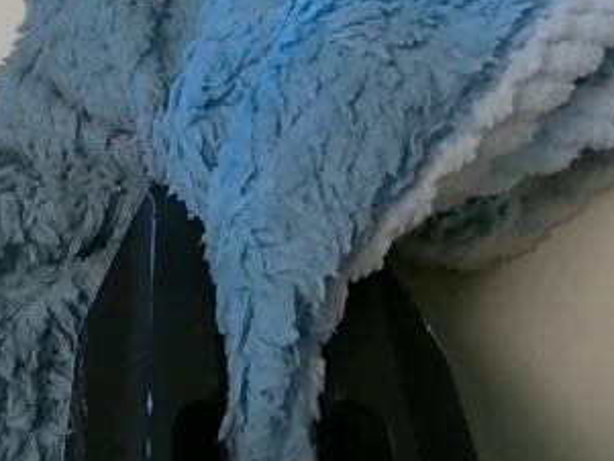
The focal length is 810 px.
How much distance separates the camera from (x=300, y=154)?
0.284 ft

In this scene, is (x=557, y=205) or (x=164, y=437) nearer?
(x=164, y=437)

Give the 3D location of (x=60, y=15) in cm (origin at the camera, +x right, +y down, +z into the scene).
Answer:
(-3.9, -3.4, 12.1)

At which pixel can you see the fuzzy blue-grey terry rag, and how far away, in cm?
[288, 76], 9.0 cm

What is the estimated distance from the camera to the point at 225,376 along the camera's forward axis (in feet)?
0.258

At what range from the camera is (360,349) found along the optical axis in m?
0.085

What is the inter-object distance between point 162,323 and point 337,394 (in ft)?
0.060

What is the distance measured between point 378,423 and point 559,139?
0.050 m

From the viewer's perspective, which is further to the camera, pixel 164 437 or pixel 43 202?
pixel 43 202

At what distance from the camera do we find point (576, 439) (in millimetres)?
118

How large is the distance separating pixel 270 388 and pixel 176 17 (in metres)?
0.058

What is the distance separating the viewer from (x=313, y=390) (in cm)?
7.9

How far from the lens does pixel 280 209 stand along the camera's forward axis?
0.277 ft

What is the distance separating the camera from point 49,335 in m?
0.109

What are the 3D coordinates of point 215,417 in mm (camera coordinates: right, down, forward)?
(-9, 17, 77)

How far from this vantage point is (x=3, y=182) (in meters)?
0.119

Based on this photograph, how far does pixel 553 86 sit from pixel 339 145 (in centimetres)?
3.0
